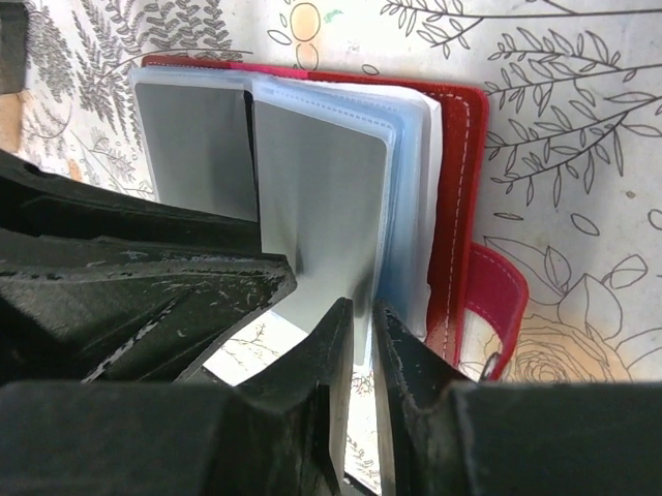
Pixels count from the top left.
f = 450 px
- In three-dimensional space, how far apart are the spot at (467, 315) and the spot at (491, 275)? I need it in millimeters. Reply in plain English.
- Between the spot at (467, 315) and the spot at (491, 275), the distance is 19 mm.
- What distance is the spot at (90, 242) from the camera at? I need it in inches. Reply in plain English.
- The distance between the lens and the spot at (90, 242) is 5.0 in.
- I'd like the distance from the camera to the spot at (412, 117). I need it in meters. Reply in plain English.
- In camera coordinates, the spot at (412, 117) has a depth of 0.113 m.
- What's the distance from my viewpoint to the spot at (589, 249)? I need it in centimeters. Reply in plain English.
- The spot at (589, 249) is at a depth of 10.4 cm.
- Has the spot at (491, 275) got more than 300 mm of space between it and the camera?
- No
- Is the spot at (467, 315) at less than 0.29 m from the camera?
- Yes
